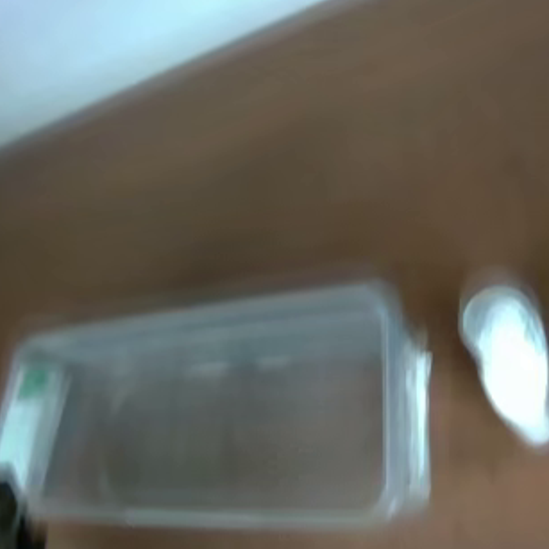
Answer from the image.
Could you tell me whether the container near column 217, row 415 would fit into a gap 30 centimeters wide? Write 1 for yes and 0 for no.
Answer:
1
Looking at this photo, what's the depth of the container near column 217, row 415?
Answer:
46.7 centimeters from the camera.
